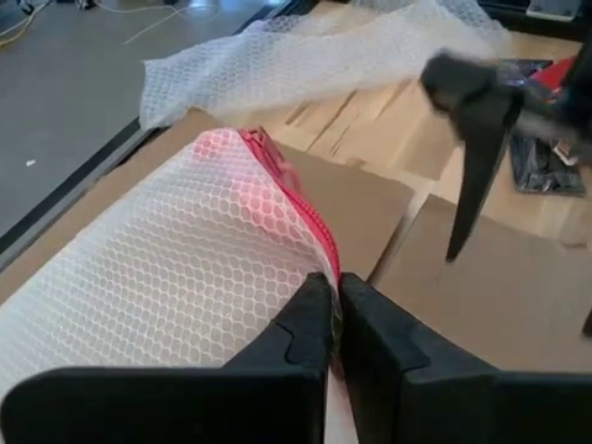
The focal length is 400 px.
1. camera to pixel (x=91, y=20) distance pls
Approx. 2.685 metres
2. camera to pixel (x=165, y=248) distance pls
Approx. 0.151 metres
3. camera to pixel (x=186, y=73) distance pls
Approx. 0.469 metres
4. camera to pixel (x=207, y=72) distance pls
Approx. 0.468 metres
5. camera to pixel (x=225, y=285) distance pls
Approx. 0.134 metres
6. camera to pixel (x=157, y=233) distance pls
Approx. 0.155 metres
